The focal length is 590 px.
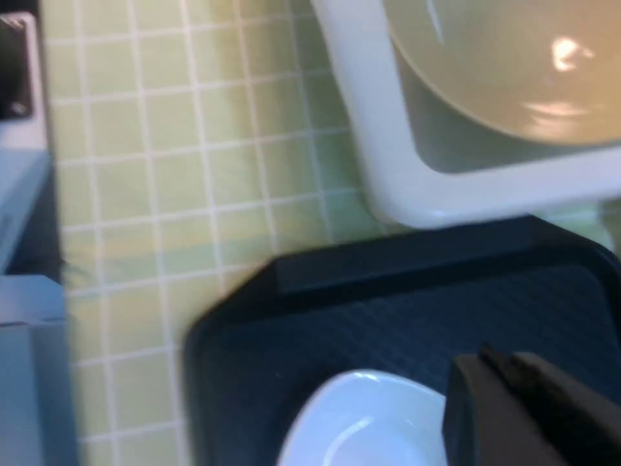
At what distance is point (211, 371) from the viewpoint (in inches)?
14.98

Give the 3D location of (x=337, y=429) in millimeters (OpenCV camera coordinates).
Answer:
(17, 125, 373)

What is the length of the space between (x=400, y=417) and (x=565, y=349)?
0.411ft

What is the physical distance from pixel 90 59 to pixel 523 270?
347mm

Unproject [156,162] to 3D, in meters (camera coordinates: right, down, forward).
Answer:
(-0.110, -0.050, 0.413)

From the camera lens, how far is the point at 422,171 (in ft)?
0.905

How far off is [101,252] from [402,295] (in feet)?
0.683

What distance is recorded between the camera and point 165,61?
433 millimetres

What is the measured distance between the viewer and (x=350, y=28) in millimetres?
294

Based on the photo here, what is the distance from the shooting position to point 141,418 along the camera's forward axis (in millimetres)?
370

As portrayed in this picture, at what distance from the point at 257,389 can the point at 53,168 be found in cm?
21.4

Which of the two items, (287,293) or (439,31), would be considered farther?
(439,31)

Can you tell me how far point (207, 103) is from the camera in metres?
0.428

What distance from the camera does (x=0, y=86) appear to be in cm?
39.7

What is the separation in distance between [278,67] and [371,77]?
0.556ft

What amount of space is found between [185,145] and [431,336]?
0.217m

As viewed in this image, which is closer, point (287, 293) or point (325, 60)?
point (287, 293)

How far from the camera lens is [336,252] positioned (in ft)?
1.245

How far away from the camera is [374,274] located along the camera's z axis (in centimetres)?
37.9

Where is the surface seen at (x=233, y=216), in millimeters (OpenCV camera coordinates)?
(-54, -12, 409)
